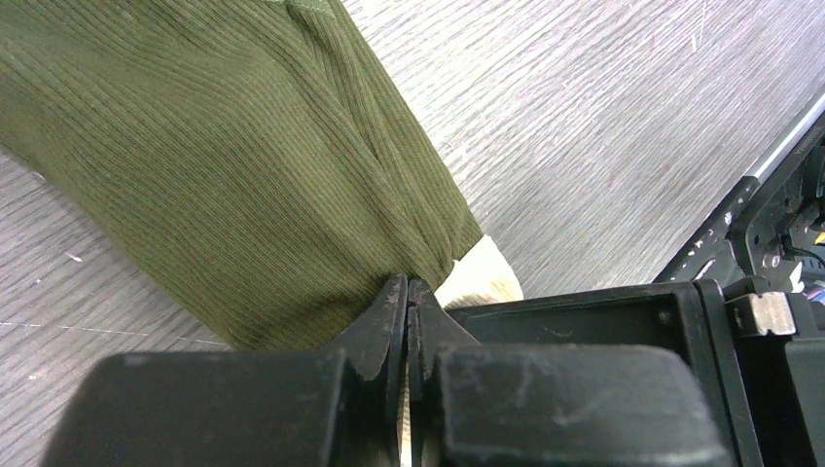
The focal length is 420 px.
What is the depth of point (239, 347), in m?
0.128
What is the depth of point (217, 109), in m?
0.111
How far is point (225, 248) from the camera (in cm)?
11.8
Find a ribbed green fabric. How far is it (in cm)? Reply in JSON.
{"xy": [210, 116], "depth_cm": 11.0}
